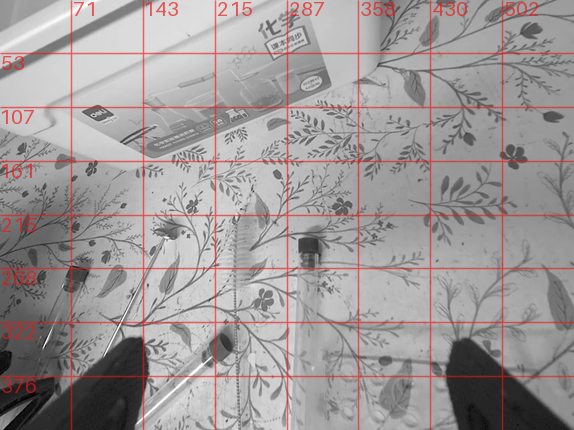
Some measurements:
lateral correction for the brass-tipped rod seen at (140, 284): Left.
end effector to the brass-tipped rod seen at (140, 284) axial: 15.6 cm.
